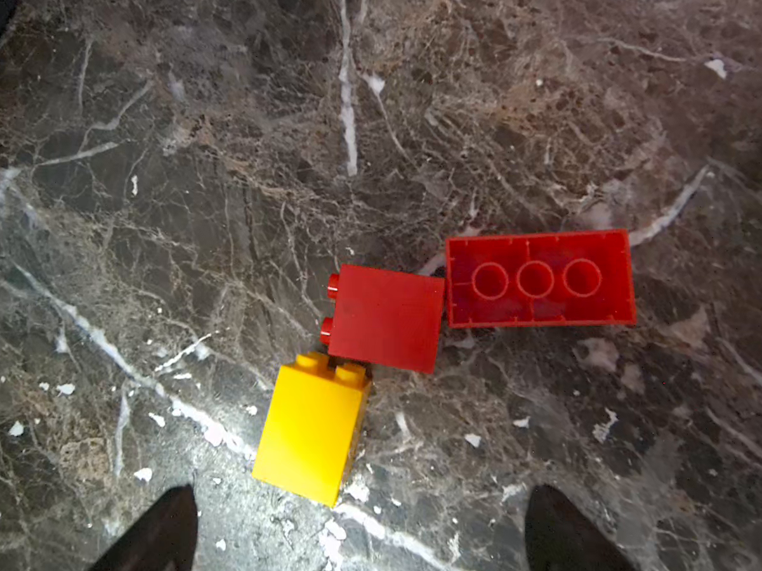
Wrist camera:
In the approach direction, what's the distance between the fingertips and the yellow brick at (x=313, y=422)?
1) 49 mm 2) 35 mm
1
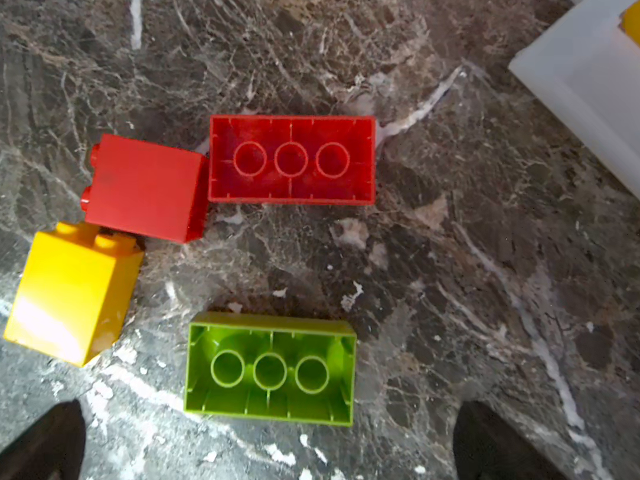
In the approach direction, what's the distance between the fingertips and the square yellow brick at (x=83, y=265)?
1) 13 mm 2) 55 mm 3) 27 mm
2
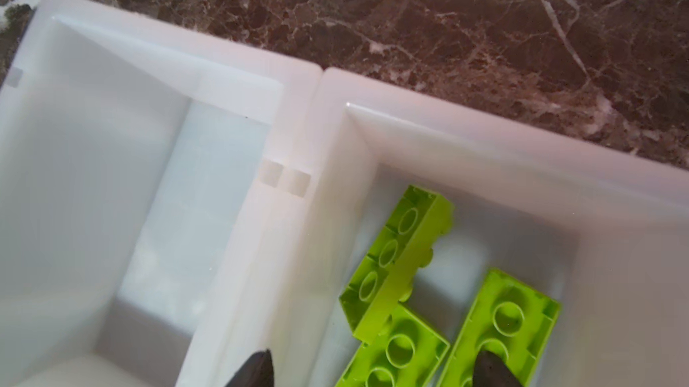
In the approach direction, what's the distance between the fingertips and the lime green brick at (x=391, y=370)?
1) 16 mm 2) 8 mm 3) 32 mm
3
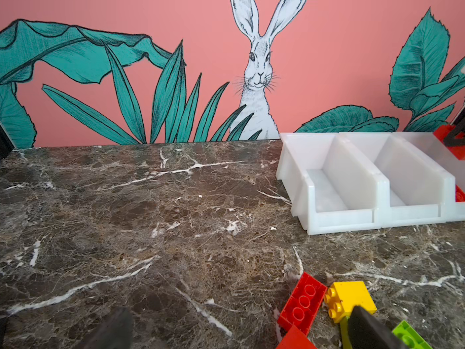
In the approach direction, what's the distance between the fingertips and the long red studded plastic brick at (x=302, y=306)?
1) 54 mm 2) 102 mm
2
